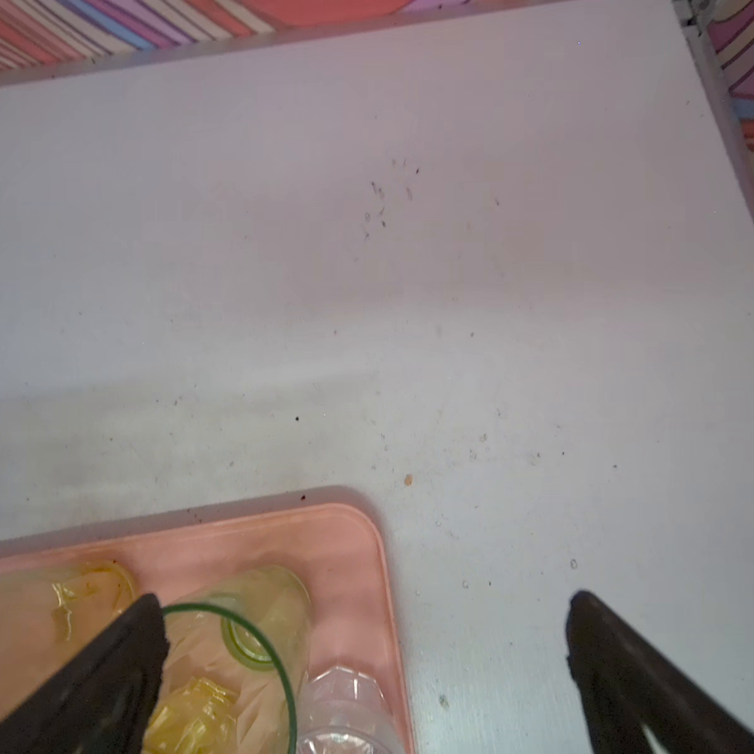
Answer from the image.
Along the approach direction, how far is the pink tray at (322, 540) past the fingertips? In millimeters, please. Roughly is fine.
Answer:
159 mm
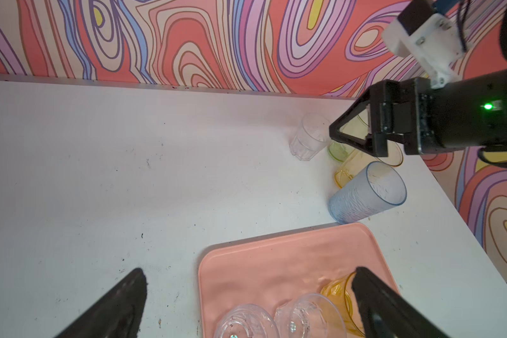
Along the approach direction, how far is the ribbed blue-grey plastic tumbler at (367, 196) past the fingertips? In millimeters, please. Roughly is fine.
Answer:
252 mm
